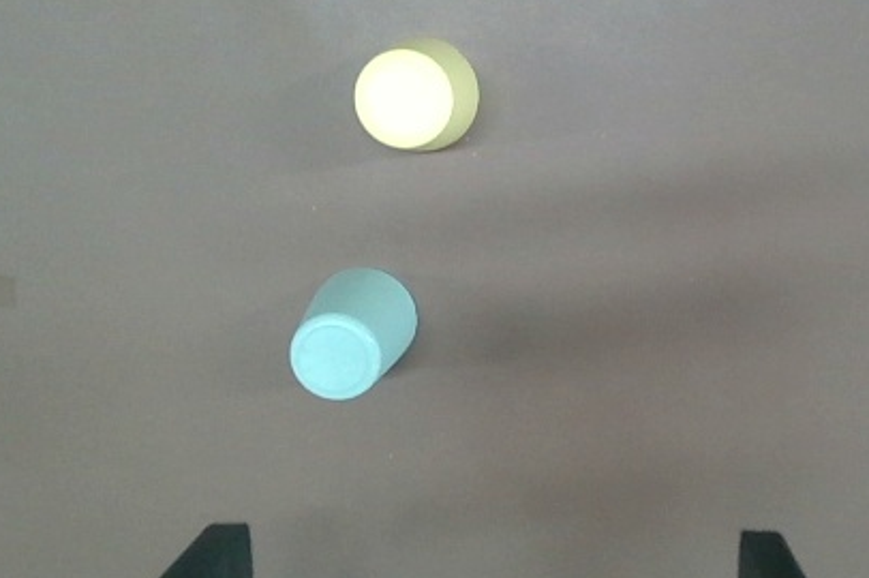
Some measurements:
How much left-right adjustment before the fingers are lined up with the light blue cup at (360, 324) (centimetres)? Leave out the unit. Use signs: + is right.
-10.5

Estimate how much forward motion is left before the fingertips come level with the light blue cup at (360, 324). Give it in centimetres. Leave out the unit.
33.9

